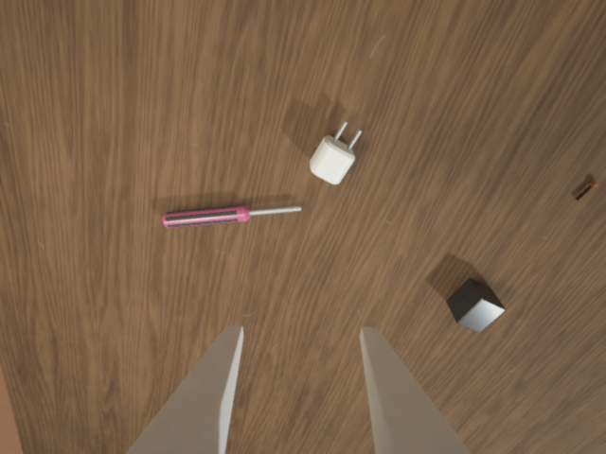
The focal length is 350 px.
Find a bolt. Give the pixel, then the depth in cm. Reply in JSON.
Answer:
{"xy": [589, 187], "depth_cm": 29.0}

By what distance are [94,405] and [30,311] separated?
0.17 metres

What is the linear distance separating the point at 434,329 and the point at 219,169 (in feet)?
0.93

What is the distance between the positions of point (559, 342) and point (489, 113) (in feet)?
0.95

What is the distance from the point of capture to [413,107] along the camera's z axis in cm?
26.4

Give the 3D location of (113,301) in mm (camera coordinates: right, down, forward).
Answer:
(-202, 79, 368)

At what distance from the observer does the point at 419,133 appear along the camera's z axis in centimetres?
27.4

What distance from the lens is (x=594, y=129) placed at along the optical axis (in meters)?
0.27

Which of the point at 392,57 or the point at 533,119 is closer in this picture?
the point at 392,57

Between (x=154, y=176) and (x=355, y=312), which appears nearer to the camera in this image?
(x=154, y=176)

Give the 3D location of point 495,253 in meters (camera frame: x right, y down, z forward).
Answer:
(0.184, 0.026, 0.330)

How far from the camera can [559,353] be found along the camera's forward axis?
0.40 m

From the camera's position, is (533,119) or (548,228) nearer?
(533,119)

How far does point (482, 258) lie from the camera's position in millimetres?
333

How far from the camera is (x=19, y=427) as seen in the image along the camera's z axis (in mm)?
492

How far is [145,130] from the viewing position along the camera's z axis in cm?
27.5

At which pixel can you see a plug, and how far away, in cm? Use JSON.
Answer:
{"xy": [333, 157], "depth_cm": 25.6}

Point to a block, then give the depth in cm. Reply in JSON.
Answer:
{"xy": [474, 305], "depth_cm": 32.2}

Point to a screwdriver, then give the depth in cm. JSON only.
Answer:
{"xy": [217, 216], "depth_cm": 29.8}

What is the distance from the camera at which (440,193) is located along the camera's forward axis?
299mm

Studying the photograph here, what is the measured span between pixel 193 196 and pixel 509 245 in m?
0.29
